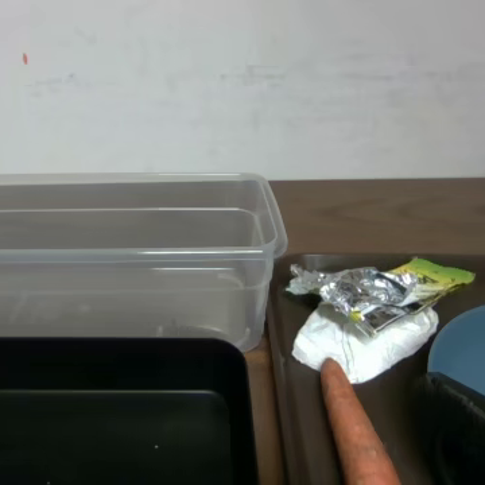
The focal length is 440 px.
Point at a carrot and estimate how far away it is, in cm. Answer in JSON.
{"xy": [365, 460], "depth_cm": 23.1}
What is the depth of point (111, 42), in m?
0.532
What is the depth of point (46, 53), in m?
0.535
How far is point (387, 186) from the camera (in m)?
0.610
